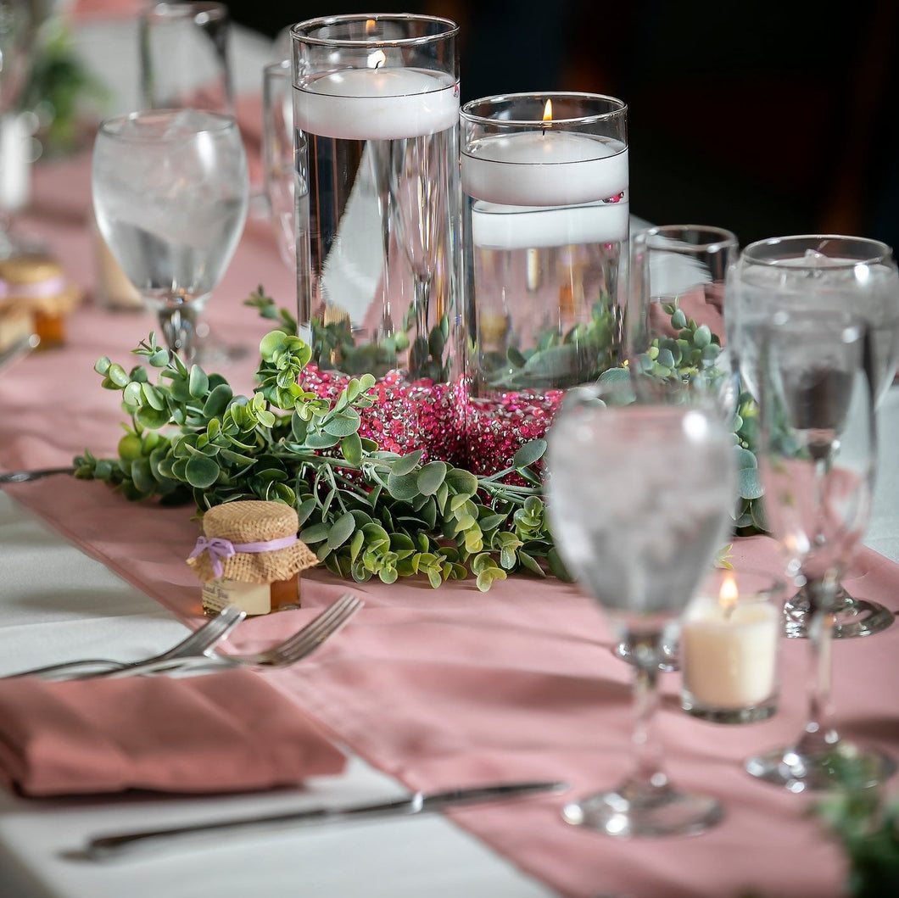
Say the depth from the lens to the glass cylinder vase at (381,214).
122.5 centimetres.

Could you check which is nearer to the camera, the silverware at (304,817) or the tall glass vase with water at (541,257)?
The silverware.

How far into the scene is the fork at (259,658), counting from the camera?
111.8 centimetres.

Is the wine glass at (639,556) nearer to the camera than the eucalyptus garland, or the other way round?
The wine glass.

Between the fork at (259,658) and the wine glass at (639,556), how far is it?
29.0 centimetres.

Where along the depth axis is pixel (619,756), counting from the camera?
101.9 centimetres.

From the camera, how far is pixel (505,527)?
124.7 centimetres.

